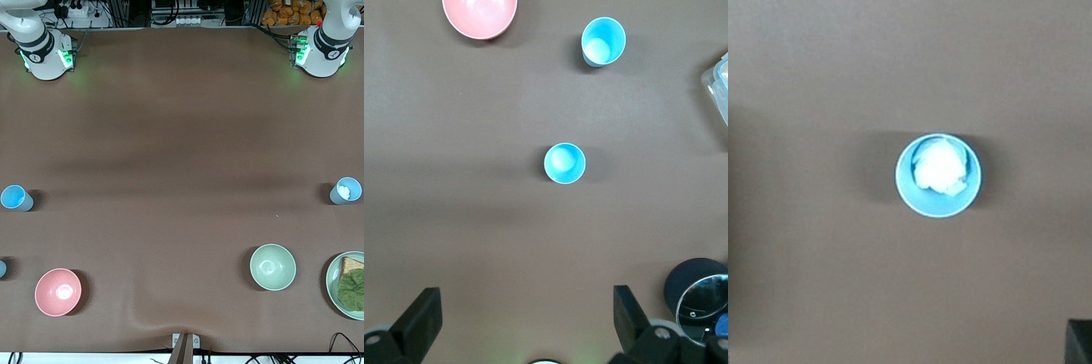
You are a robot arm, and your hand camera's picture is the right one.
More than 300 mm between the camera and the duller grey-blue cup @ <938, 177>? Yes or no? yes
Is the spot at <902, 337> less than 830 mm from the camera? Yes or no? yes
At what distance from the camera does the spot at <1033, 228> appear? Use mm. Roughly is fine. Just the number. 610
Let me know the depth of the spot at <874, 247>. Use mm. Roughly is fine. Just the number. 629
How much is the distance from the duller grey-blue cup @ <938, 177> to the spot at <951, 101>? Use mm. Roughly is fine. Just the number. 82
